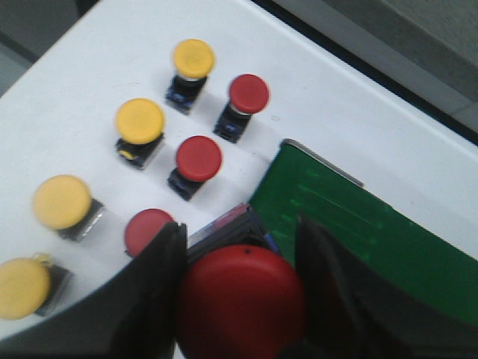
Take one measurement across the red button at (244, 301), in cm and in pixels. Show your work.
Actual size ≈ 3.6 cm
Opposite edges: (179, 301), (303, 301)
Size in the image = 303 - 179 = 124 px
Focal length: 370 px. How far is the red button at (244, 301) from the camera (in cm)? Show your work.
Depth = focal length × actual size / size in the image = 370 × 3.6 / 124 = 10.7 cm
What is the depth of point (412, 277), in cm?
30.9
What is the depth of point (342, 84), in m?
0.439
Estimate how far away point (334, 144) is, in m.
0.411
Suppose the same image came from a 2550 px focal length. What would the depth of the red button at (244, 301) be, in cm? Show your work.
Depth = focal length × actual size / size in the image = 2550 × 3.6 / 124 = 74.0 cm
